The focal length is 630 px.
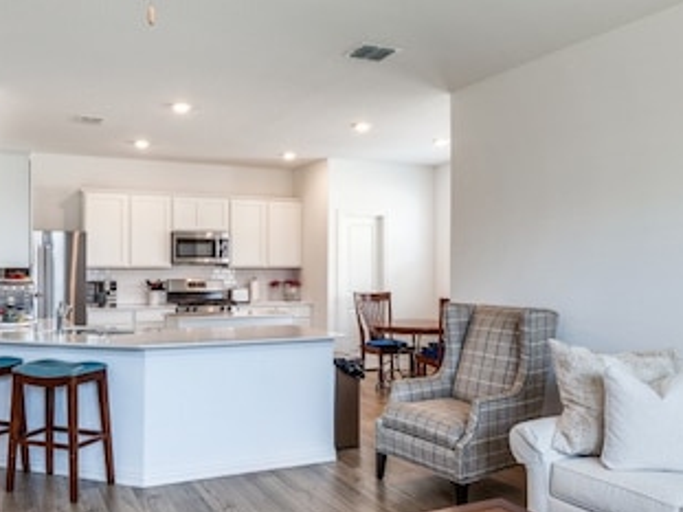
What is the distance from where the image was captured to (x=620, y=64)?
3.78 meters

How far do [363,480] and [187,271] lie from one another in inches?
176

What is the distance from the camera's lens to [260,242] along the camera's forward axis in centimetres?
784

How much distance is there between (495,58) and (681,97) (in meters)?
1.17

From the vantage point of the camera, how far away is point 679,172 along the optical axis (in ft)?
11.4

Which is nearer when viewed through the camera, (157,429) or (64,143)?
(157,429)

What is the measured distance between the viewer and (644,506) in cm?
246

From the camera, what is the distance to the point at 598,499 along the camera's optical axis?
2636 millimetres

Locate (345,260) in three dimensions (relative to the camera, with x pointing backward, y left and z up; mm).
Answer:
(-7641, -27, -64)

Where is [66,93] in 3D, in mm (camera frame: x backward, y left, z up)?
(-4733, 2102, 1233)

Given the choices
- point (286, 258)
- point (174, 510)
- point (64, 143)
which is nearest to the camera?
point (174, 510)

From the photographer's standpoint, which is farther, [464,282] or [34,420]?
[464,282]

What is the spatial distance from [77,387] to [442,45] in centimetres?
301

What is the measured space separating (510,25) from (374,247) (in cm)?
443

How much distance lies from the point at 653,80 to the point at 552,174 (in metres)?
0.79

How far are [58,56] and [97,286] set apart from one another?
3691mm

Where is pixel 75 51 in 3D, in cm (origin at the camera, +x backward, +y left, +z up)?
(-387, 166, 126)

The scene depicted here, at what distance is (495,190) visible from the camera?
461 cm

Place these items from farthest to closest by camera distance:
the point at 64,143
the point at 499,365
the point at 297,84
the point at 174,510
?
the point at 64,143 > the point at 297,84 > the point at 499,365 > the point at 174,510

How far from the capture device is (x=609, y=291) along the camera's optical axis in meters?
3.81

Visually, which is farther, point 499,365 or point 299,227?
point 299,227

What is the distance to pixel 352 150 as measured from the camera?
7.19m

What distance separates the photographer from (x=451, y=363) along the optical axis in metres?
4.18
